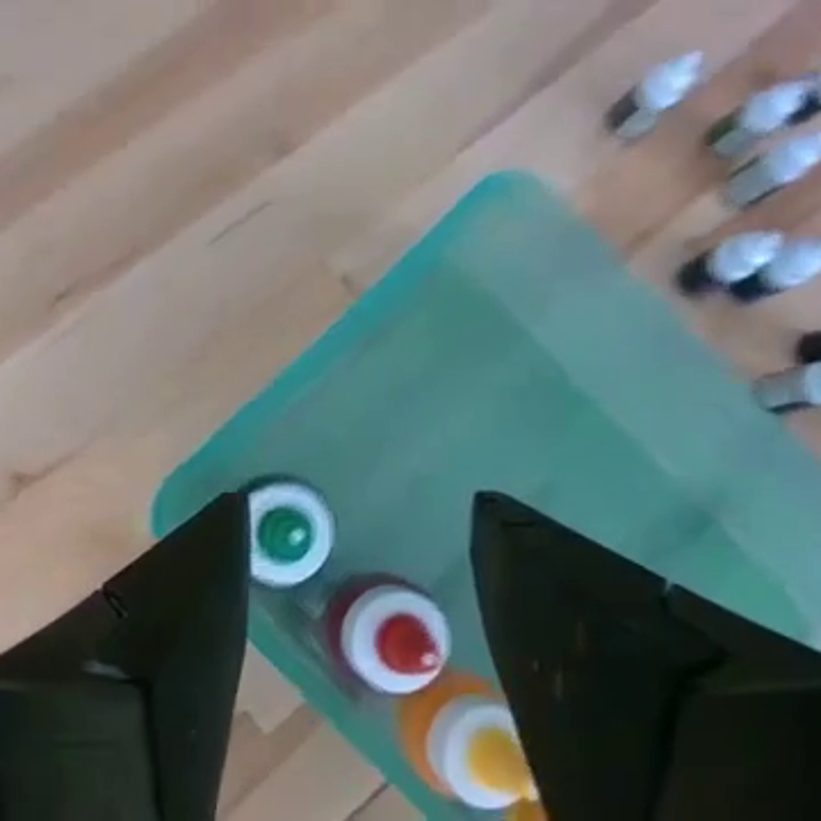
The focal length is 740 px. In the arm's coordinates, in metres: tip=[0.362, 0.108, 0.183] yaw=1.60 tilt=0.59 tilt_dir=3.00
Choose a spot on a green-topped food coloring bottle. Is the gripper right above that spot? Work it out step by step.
Green-topped food coloring bottle: pixel (286, 532)
Going straight down, the gripper lands at: (306, 552)
Gap right in the image ≈ -0.006 m
Gap up in the image ≈ 0.005 m
Image right, in the arm's axes = (cos(yaw), sin(yaw)) = (cos(1.60), sin(1.60)) = (-0.029, 1.000)
Image up, in the arm's axes = (-sin(yaw), cos(yaw)) = (-1.000, -0.029)
Move = gap right × image right + gap up × image up = -0.006 × (-0.029, 1.000) + 0.005 × (-1.000, -0.029) = (-0.005, -0.006) m
Goal = tip + move = (0.362, 0.108) + (-0.005, -0.006) = (0.357, 0.102) m
Distance to move = √((-0.005)² + (-0.006)²) = 0.008 m
Lined up (within 0.02 m)? 0.008 < 0.02, so yes
